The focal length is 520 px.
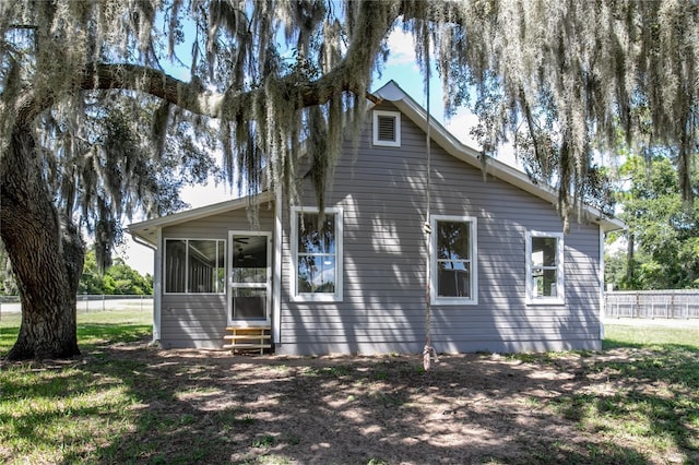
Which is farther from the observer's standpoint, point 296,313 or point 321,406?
point 296,313

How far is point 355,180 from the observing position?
9.01m

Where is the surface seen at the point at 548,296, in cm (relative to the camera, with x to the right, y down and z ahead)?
(373, 120, 974)

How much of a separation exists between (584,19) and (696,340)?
33.9ft

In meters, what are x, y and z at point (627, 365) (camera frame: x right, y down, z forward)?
(4.29, 2.05, 8.02)

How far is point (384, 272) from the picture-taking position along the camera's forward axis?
29.5ft

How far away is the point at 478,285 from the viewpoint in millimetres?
9336

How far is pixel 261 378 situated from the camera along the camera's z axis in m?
6.68

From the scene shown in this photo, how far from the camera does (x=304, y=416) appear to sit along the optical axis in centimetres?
503

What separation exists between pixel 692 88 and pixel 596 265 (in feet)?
18.1

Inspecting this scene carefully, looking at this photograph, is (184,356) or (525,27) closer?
(525,27)

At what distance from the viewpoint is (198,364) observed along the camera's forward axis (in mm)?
7711

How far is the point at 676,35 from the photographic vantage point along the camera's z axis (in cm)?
488

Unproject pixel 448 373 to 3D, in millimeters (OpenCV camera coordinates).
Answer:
(1332, 1906, 7008)

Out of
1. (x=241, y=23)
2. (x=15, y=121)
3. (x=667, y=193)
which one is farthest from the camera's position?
(x=667, y=193)

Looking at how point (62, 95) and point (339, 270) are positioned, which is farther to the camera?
point (339, 270)

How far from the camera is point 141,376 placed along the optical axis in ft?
21.9

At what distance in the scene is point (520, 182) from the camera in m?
9.58

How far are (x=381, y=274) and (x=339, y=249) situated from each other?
861mm

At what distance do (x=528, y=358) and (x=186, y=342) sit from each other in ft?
19.7

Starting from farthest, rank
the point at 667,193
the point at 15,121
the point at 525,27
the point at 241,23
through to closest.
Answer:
the point at 667,193
the point at 241,23
the point at 15,121
the point at 525,27

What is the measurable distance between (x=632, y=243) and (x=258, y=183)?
30069mm

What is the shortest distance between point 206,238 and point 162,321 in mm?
1701
